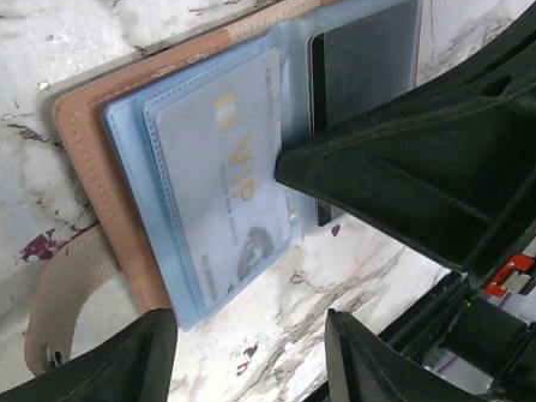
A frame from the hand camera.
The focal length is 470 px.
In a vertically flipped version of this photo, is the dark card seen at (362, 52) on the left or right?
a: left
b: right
b
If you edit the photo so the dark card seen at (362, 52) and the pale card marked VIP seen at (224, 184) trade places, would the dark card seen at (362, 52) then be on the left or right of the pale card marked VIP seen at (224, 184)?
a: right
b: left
b
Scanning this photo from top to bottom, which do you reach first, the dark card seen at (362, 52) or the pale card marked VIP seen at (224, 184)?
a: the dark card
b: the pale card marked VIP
a
